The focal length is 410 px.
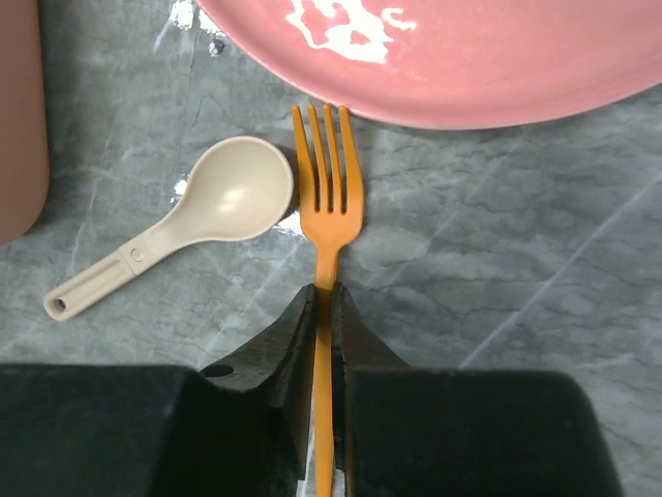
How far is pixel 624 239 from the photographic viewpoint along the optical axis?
130mm

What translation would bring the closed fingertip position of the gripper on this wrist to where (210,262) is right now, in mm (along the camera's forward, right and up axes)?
(12, -45, 12)

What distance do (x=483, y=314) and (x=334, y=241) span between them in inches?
2.33

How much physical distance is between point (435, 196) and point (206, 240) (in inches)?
3.27

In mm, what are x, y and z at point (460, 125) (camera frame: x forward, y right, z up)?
(116, 35, 34)

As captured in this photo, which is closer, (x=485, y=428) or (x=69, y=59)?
(x=485, y=428)

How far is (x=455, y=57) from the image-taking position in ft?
0.389

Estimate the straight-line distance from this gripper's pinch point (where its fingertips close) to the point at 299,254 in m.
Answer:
0.018

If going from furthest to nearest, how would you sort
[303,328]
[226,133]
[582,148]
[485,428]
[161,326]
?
[161,326] → [226,133] → [582,148] → [303,328] → [485,428]

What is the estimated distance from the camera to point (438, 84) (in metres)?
0.121

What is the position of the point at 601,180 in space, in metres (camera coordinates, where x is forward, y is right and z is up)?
(0.126, 0.082, 0.020)

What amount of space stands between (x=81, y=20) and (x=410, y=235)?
14.0cm

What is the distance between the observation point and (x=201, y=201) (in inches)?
5.76

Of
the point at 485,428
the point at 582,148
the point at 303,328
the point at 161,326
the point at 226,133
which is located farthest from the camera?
the point at 161,326

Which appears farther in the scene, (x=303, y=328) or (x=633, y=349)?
(x=633, y=349)

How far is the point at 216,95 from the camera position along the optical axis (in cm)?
14.3

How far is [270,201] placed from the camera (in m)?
0.142

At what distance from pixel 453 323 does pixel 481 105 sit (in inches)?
2.98

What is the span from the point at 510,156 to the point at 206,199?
0.104m

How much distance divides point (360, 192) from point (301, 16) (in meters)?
0.057

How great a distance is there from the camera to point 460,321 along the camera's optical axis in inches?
5.81

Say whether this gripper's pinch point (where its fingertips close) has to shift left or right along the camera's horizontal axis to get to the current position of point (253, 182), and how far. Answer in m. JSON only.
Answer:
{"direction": "left", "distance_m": 0.025}

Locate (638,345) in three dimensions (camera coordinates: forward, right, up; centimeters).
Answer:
(13.8, 10.3, -3.4)

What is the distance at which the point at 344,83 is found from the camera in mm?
123

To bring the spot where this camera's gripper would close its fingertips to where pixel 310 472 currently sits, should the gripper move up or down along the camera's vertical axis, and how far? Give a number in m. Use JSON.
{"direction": "down", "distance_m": 0.081}

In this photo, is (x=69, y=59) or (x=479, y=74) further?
(x=69, y=59)

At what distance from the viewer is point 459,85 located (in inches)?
4.70
